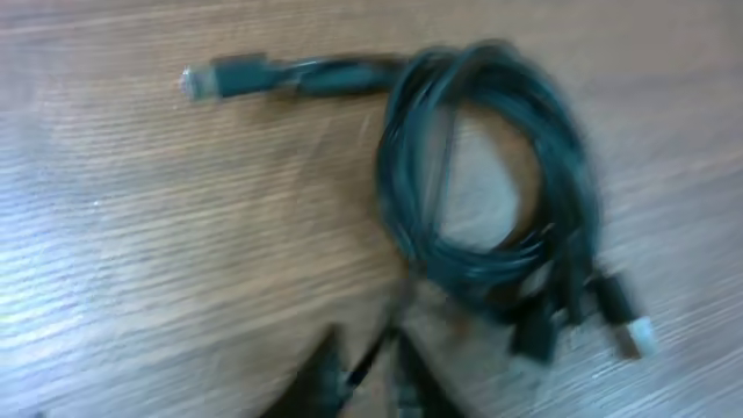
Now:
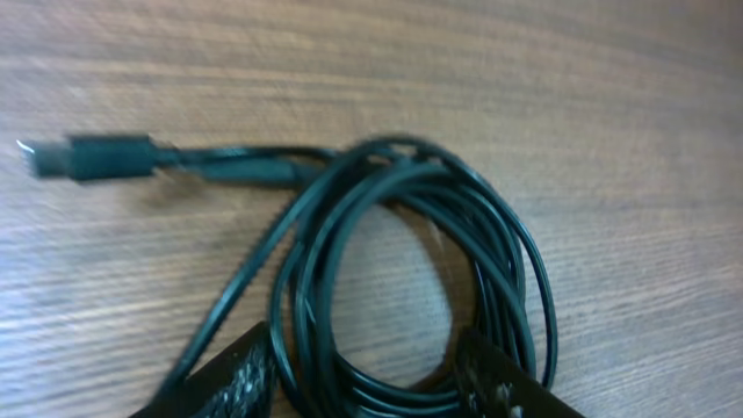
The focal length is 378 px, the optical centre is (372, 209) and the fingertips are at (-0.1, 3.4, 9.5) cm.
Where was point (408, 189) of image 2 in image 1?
[474, 79]
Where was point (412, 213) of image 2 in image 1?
[477, 105]
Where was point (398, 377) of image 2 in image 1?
[481, 243]
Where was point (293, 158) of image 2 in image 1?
[370, 65]
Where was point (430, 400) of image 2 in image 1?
[510, 255]
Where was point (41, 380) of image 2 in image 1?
[219, 254]
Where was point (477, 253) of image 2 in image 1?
[537, 131]
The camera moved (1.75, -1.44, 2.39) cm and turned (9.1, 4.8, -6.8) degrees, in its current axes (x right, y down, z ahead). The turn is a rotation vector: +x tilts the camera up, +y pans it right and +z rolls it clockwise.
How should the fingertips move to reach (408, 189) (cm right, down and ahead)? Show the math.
Match in image 1: (474, 79)
Lens distortion: small
Corrected for the turn = (474, 79) rotated by (-9.1, -4.8, 6.8) degrees = (448, 155)
Disparity in x = 448 - 408 = 40 px
Pixels from centre = 448 - 372 = 76 px
Depth = (focal length * move right - pixels from centre * move ahead) / disparity = (378 * 1.75 - 76 * 2.39) / 40 = (661.5 - 181.64) / 40 = 479.86 / 40 = 12.0 cm
Right of the camera = (x - centre x) * depth / focal length = (408 - 372) * 12.0 / 378 = 1.1 cm
Down from the camera = (y - centre y) * depth / focal length = (189 - 209) * 12.0 / 378 = -0.6 cm
From the fingertips = (right, down, depth) - fingertips = (1.1, -0.6, 12.0) - (-0.1, 3.4, 9.5) = (1.2, -4.0, 2.5) cm
Would closing now pinch that exact spot? no
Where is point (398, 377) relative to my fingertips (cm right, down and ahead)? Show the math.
Match in image 1: (481, 243)
Lens distortion: small
Corrected for the turn = (481, 243) rotated by (-9.1, -4.8, 6.8) degrees = (442, 315)
Disparity in y = 315 - 377 = -62 px
Pixels from centre = 315 - 209 = 106 px
Depth = (focal length * move down - pixels from centre * move ahead) / disparity = (378 * (-1.44) - 106 * 2.39) / (-62) = (-544.32 - 253.34) / (-62) = -797.66 / (-62) = 12.9 cm
Right of the camera = (x - centre x) * depth / focal length = (398 - 372) * 12.9 / 378 = 0.9 cm
Down from the camera = (y - centre y) * depth / focal length = (377 - 209) * 12.9 / 378 = 5.7 cm
From the fingertips = (right, down, depth) - fingertips = (0.9, 5.7, 12.9) - (-0.1, 3.4, 9.5) = (1.0, 2.3, 3.4) cm
Would closing now pinch that exact spot? no
